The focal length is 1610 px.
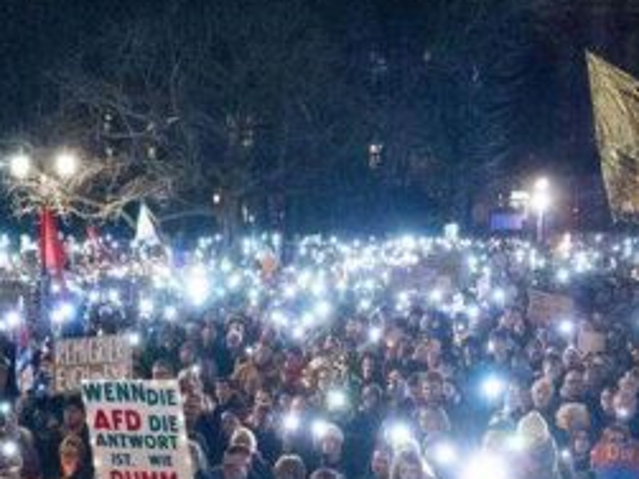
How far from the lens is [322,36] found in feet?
129

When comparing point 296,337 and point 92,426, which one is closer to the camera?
point 92,426

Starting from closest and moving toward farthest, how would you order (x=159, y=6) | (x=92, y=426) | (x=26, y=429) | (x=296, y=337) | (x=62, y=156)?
(x=92, y=426), (x=26, y=429), (x=296, y=337), (x=62, y=156), (x=159, y=6)

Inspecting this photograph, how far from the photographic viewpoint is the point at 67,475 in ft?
34.3

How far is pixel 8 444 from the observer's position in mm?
10894

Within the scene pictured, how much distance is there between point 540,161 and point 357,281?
112ft

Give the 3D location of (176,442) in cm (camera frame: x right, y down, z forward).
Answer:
(-68, 97, 769)

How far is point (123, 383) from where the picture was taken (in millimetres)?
7789

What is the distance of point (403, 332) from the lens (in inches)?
689

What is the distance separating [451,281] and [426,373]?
1089 cm

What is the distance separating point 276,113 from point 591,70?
7067mm

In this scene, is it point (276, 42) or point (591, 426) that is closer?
point (591, 426)

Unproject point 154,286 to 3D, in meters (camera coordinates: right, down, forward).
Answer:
(-2.74, 0.77, 26.75)

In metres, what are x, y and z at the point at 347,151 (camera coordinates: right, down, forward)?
(0.61, -2.09, 39.49)

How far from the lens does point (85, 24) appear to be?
147ft

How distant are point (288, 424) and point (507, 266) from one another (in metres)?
20.0

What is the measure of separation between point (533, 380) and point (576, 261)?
73.8 feet

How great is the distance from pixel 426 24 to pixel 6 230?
14721mm

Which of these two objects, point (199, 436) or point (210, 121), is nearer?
point (199, 436)

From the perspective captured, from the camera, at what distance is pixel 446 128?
4483cm

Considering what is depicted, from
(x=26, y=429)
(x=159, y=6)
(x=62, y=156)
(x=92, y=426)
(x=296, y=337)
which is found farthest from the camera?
(x=159, y=6)

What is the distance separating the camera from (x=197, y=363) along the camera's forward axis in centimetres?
1545

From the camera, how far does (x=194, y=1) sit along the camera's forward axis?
1679 inches
